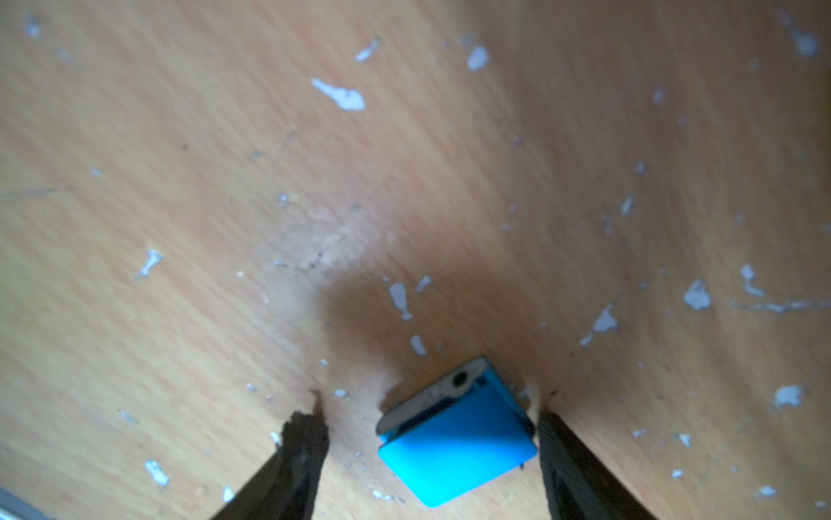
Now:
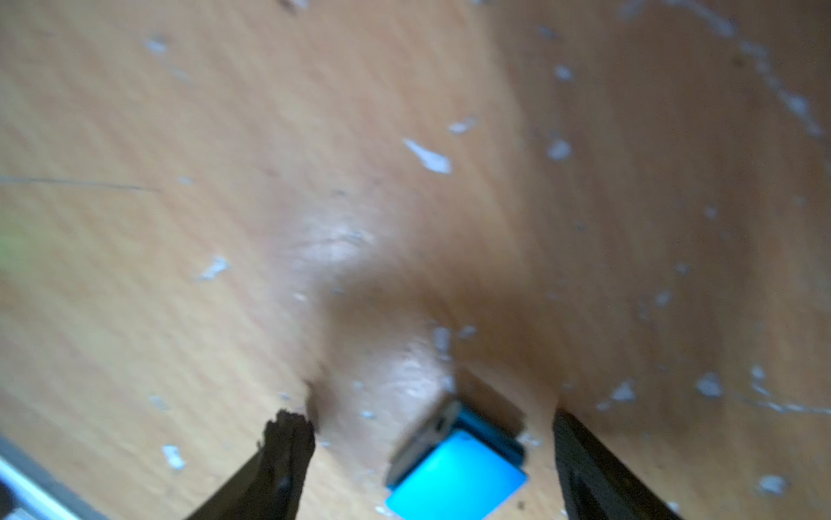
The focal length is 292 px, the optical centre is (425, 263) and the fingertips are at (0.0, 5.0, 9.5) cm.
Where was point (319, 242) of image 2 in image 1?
[247, 212]
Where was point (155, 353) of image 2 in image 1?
[112, 365]
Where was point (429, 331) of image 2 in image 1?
[385, 291]
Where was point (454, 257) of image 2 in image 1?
[391, 202]
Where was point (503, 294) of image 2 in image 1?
[452, 234]
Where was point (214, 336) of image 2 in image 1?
[165, 336]
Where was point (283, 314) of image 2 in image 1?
[231, 299]
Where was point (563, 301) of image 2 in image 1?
[518, 230]
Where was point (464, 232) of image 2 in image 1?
[396, 172]
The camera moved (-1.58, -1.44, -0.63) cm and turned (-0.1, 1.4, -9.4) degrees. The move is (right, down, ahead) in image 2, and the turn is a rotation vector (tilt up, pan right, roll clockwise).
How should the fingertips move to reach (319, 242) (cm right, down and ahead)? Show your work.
Same point in image 1: (247, 212)
Lens distortion: small
Without the rotation = (247, 212) rotated by (0.1, -1.4, 9.4) degrees = (248, 181)
Disparity in x = 248 - 319 = -71 px
Pixels from centre = 248 - 425 = -177 px
Depth = (focal length * move right - pixels from centre * move ahead) / disparity = (292 * (-1.58) - (-177) * (-0.63)) / (-71) = (-461.36 - 111.51) / (-71) = -572.87 / (-71) = 8.1 cm
Right of the camera = (x - centre x) * depth / focal length = (319 - 425) * 8.1 / 292 = -2.9 cm
Down from the camera = (y - centre y) * depth / focal length = (242 - 263) * 8.1 / 292 = -0.6 cm
From the fingertips = (right, down, depth) - fingertips = (-2.9, -0.6, 8.1) - (0.0, 5.0, 9.5) = (-2.9, -5.6, -1.4) cm
Between the fingers? no
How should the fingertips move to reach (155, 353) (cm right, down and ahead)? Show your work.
Same point in image 1: (112, 365)
Lens distortion: small
Without the rotation = (112, 365) rotated by (0.1, -1.4, 9.4) degrees = (83, 313)
Disparity in x = 83 - 155 = -72 px
Pixels from centre = 83 - 425 = -342 px
Depth = (focal length * move right - pixels from centre * move ahead) / disparity = (292 * (-1.58) - (-342) * (-0.63)) / (-72) = (-461.36 - 215.46) / (-72) = -676.82 / (-72) = 9.4 cm
Right of the camera ≈ -8.7 cm
Down from the camera ≈ 2.7 cm
From the fingertips = (right, down, depth) - fingertips = (-8.7, 2.7, 9.4) - (0.0, 5.0, 9.5) = (-8.7, -2.3, -0.1) cm
Between the fingers? no
